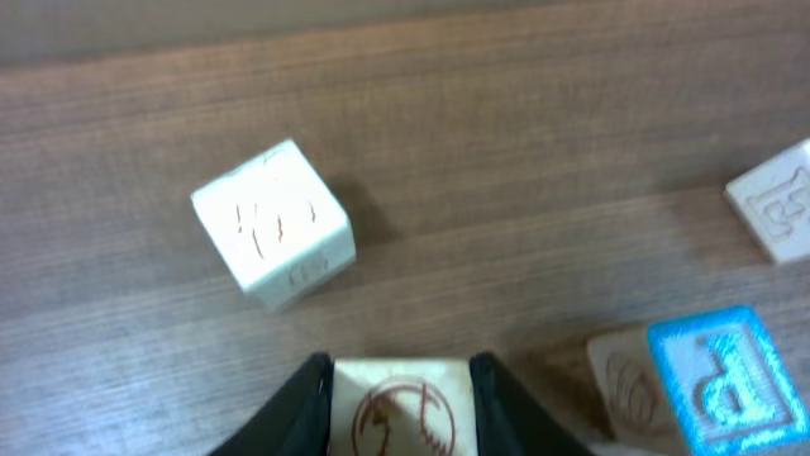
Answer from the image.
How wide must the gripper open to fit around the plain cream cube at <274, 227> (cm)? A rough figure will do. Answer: approximately 3cm
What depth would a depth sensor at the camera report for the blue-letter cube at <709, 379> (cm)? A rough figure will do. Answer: approximately 9cm
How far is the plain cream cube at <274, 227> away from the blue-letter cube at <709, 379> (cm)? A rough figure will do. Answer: approximately 11cm
